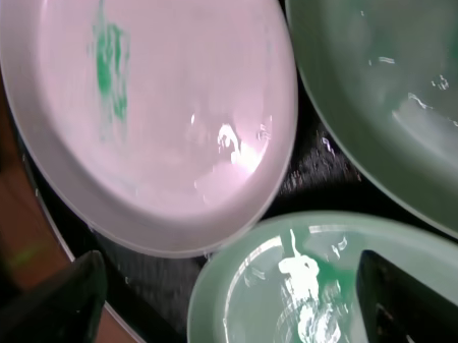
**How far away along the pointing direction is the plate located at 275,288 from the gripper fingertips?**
about 6.3 centimetres

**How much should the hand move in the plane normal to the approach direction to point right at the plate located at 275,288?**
2.7 centimetres right and 6.9 centimetres down

